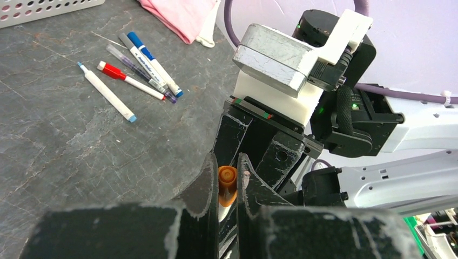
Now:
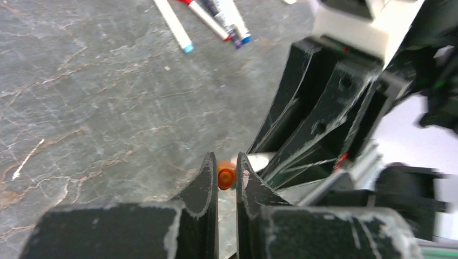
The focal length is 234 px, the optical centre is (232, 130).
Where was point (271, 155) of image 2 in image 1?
hidden
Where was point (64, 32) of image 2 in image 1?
[23, 140]
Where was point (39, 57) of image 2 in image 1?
[6, 169]
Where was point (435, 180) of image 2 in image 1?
[337, 175]
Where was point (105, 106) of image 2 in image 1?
[74, 191]
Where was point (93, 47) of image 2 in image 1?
[50, 145]
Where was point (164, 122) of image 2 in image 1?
[126, 187]
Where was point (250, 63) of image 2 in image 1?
[187, 112]
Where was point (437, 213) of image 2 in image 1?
[344, 201]
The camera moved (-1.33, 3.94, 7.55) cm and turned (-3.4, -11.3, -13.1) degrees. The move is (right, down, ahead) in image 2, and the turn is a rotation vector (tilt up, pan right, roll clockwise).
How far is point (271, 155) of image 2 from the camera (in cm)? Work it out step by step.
Same point in image 1: hidden, so can't triangulate
Depth by eye ≈ 18.6 cm
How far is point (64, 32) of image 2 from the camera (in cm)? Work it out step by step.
Same point in image 1: (23, 140)
Lens distortion: small
Corrected for the turn = (23, 140) rotated by (3.4, 11.3, 13.1) degrees = (97, 89)
Disparity in y = 89 - 32 = 57 px
Pixels from centre = 89 - 130 = -41 px
Depth = (focal length * move down - pixels from centre * move ahead) / disparity = (234 * 3.94 - (-41) * 7.55) / 57 = (921.96 - (-309.55)) / 57 = 1231.51 / 57 = 21.6 cm
